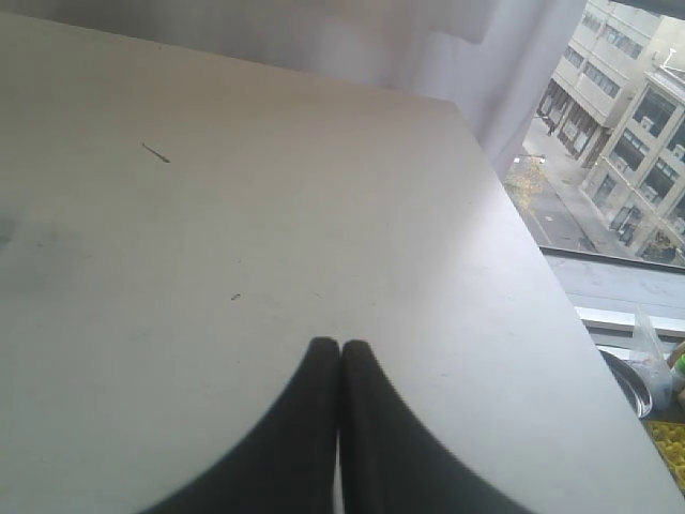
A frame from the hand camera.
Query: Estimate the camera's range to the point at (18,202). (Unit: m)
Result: 0.325
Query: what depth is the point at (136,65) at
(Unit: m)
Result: 0.538
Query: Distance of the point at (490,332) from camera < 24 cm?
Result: No
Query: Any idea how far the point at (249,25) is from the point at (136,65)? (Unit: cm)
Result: 14.6
